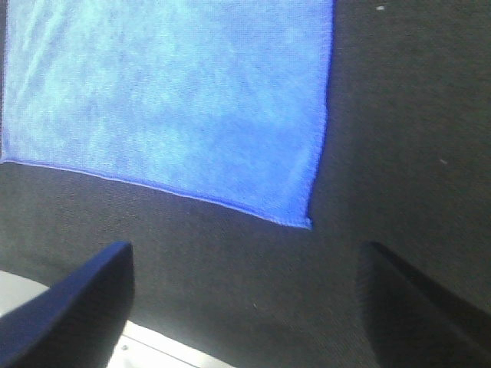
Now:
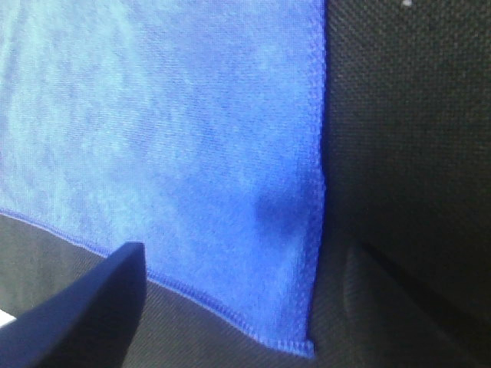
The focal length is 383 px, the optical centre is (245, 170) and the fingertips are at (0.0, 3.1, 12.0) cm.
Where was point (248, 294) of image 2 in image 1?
[265, 194]
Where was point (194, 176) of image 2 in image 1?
[232, 113]
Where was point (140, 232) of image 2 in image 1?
[176, 162]
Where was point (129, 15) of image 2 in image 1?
[187, 2]
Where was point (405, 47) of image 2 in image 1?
[378, 33]
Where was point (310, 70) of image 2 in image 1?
[321, 44]
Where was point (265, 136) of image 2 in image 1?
[287, 86]
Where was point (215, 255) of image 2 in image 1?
[241, 171]
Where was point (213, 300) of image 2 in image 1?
[237, 203]
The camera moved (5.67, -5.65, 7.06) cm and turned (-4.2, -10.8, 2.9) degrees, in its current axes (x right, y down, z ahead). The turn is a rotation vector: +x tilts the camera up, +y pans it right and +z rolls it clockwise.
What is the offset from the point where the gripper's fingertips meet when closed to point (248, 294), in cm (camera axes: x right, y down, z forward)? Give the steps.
In image 1: (265, 194)
Lens distortion: small
With the camera's turn undone = (265, 194) rotated by (4.2, 10.8, -2.9) degrees = (339, 163)
Parallax in y = 163 - 294 = -131 px
Pixels from centre = 163 - 170 = -7 px
Depth = (focal length × move down - pixels from centre × move ahead) / parallax = (383 × (-5.65) - (-7) × 7.06) / (-131) = (-2163.95 - (-49.42)) / (-131) = -2114.53 / (-131) = 16.1 cm
Right of the camera = (x - centre x) × depth / focal length = (248 - 245) × 16.1 / 383 = 0.1 cm
Down from the camera = (y - centre y) × depth / focal length = (294 - 170) × 16.1 / 383 = 5.2 cm
Offset = (right, down, depth) - fingertips = (0.1, 5.2, 16.1) - (0.0, 3.1, 12.0) = (0.1, 2.1, 4.1) cm
Between the fingers? no
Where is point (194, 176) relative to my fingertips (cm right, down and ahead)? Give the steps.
In image 1: (232, 113)
Lens distortion: small
With the camera's turn undone = (232, 113) rotated by (4.2, 10.8, -2.9) degrees = (301, 82)
Parallax in x = 301 - 194 = 107 px
Pixels from centre = 301 - 245 = 56 px
Depth = (focal length × move right - pixels from centre × move ahead) / parallax = (383 × 5.67 - 56 × 7.06) / 107 = (2171.61 - 395.36) / 107 = 1776.25 / 107 = 16.6 cm
Right of the camera = (x - centre x) × depth / focal length = (194 - 245) × 16.6 / 383 = -2.2 cm
Down from the camera = (y - centre y) × depth / focal length = (176 - 170) × 16.6 / 383 = 0.3 cm
Offset = (right, down, depth) - fingertips = (-2.2, 0.3, 16.6) - (0.0, 3.1, 12.0) = (-2.2, -2.8, 4.6) cm
Between the fingers? no
